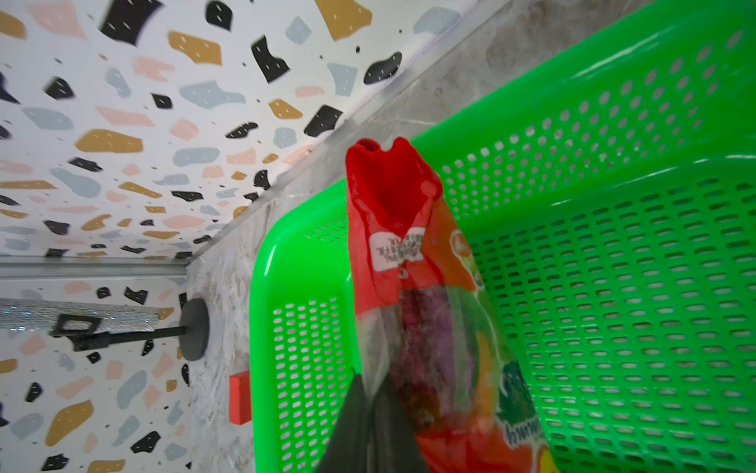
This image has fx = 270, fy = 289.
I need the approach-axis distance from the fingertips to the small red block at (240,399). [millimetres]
170mm.
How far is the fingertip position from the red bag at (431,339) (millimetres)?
30mm.
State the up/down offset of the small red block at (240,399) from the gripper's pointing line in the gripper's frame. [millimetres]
Down: 267mm.
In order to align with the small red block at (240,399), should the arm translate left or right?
Left.
